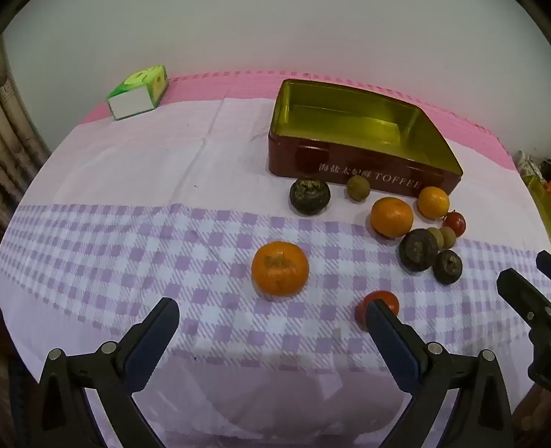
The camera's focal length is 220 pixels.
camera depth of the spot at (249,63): 41.7 centimetres.
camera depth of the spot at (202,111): 32.5 centimetres.
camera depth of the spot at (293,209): 21.5 centimetres.
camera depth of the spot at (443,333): 14.5 centimetres.
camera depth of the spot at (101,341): 13.3 centimetres.
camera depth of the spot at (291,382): 13.0 centimetres.
